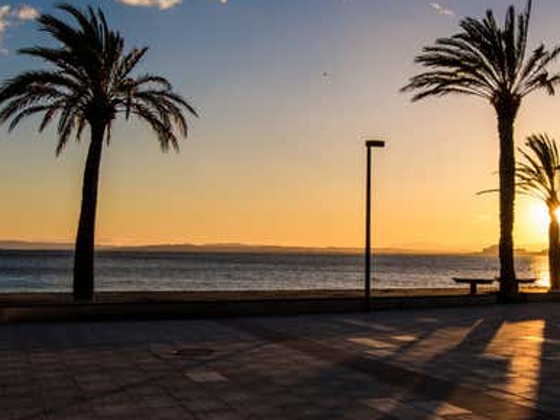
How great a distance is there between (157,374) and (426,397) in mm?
3900

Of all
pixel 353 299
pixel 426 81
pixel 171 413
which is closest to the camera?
pixel 171 413

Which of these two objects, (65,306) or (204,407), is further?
(65,306)

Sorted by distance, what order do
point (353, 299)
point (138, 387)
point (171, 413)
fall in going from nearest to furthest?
1. point (171, 413)
2. point (138, 387)
3. point (353, 299)

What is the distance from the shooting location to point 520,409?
8.40m

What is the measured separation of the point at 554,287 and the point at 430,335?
20070mm

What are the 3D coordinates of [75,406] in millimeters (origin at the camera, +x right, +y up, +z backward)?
(-2215, -2140, -8767)

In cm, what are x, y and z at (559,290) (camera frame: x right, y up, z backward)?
(1166, -337, -3102)

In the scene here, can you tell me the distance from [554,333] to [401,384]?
7710 millimetres

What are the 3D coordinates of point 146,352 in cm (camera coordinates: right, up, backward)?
(-220, -238, -1323)

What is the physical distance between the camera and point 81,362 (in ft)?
39.5

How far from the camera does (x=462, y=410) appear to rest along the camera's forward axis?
27.5 feet

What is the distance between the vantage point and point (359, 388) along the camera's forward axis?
384 inches

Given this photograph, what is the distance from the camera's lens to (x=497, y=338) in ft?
50.8

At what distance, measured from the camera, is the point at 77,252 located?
88.3ft

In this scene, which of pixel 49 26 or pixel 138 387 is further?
pixel 49 26

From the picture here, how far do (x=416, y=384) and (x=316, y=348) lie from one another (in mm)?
3917

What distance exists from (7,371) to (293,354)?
4412 millimetres

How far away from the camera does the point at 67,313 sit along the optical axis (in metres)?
18.8

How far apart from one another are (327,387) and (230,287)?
220ft

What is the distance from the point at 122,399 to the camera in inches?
360

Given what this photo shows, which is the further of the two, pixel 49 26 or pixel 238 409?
pixel 49 26

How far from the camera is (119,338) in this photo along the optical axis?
15413 mm
